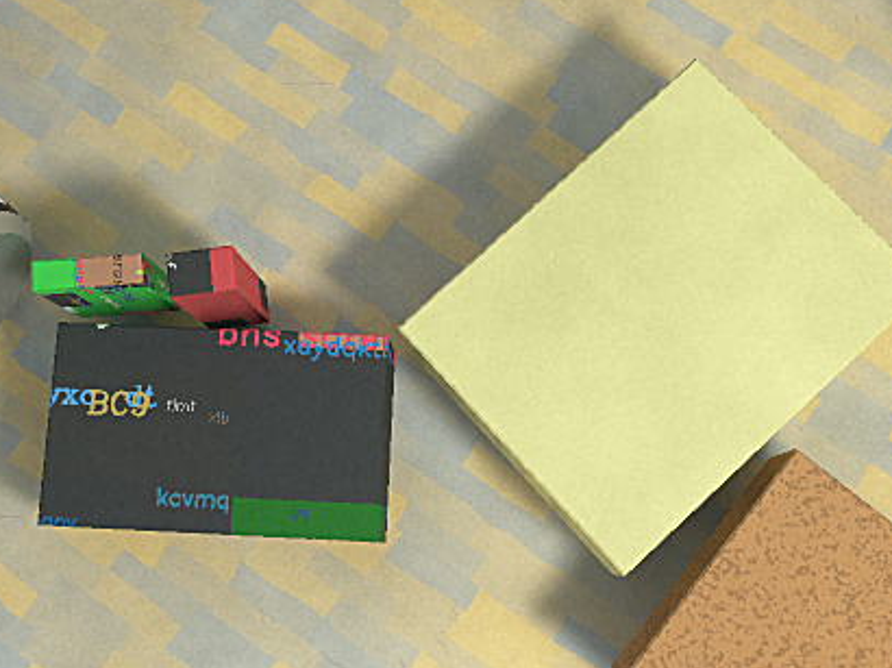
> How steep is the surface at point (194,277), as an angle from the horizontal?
0 degrees
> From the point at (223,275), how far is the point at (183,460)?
59 millimeters
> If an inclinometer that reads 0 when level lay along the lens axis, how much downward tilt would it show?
81 degrees
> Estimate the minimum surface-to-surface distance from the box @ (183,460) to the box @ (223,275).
4 millimeters
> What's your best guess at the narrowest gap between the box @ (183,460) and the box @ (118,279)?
7 millimeters
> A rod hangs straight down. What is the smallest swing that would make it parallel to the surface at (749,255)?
90 degrees
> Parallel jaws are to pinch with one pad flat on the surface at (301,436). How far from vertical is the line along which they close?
0 degrees
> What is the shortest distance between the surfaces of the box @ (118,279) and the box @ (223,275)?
9 millimeters
